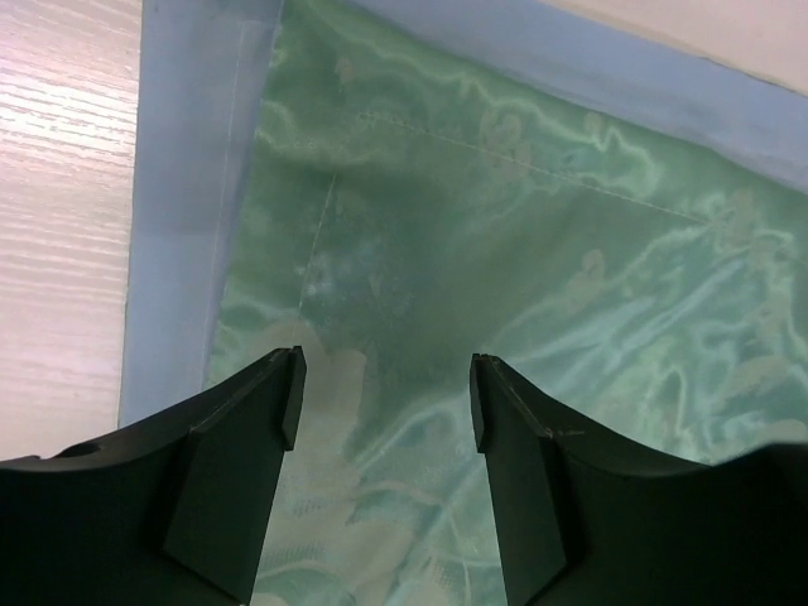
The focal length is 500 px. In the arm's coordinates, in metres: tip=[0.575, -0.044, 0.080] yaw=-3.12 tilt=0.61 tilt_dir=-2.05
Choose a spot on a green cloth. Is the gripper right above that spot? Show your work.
Green cloth: pixel (442, 213)
Spot straight below the gripper: (347, 305)
Offset right in the picture ≈ 0.039 m
Offset up in the picture ≈ 0.035 m
Picture right, in the arm's axes = (cos(yaw), sin(yaw)) = (cos(-3.12), sin(-3.12)) = (-1.000, -0.022)
Picture up, in the arm's axes = (-sin(yaw), cos(yaw)) = (0.022, -1.000)
Move = offset right × picture right + offset up × picture up = 0.039 × (-1.000, -0.022) + 0.035 × (0.022, -1.000) = (-0.038, -0.036) m
Target = tip + move = (0.575, -0.044) + (-0.038, -0.036) = (0.537, -0.080) m
Distance to move = √((-0.038)² + (-0.036)²) = 0.052 m
Lined up (within 0.02 m)? 0.052 ≥ 0.02, so no
